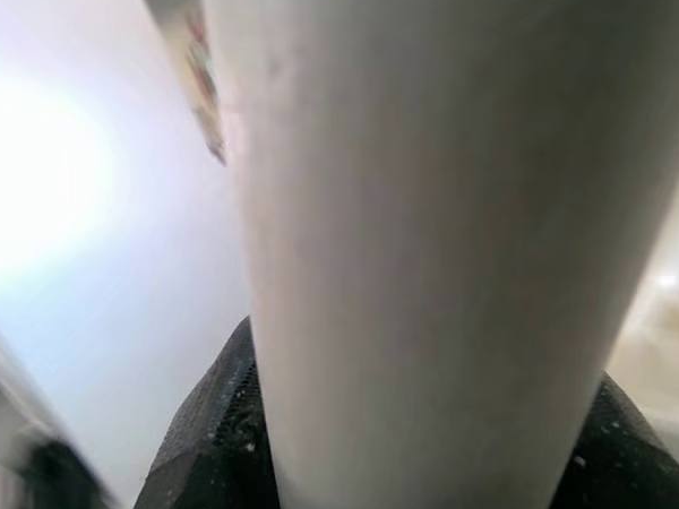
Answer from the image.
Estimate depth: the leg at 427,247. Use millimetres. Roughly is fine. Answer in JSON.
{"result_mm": 50}

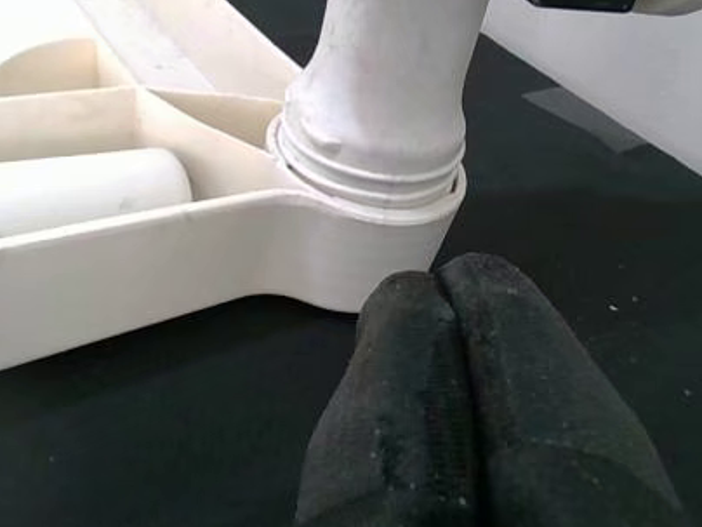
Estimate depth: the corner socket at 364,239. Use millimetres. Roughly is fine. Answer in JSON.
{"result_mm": 186}

